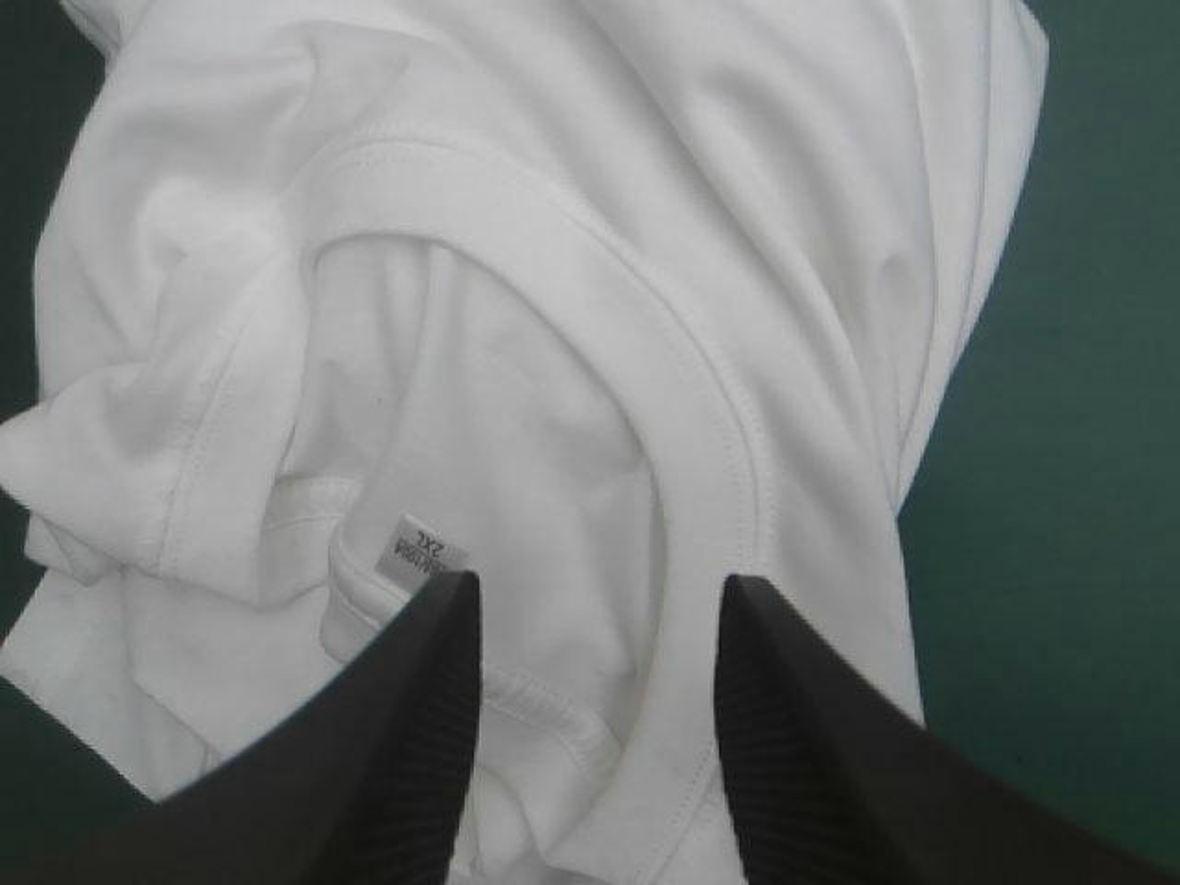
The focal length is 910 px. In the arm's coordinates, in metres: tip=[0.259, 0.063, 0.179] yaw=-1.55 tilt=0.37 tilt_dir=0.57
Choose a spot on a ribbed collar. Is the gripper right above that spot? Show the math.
Ribbed collar: pixel (721, 404)
Where the gripper would land: (674, 516)
Offset right in the image ≈ 0.013 m
Offset up in the image ≈ 0.030 m
Image right, in the arm's axes = (cos(yaw), sin(yaw)) = (cos(-1.55), sin(-1.55)) = (0.021, -1.000)
Image up, in the arm's axes = (-sin(yaw), cos(yaw)) = (1.000, 0.021)
Move = offset right * image right + offset up * image up = 0.013 * (0.021, -1.000) + 0.030 * (1.000, 0.021) = (0.030, -0.012) m
Goal = tip + move = (0.259, 0.063) + (0.030, -0.012) = (0.289, 0.051) m
Length of the move = sqrt(0.030^2 + (-0.012)^2) = 0.032 m
Lined up (within 0.02 m)? 0.032 >= 0.02, so no
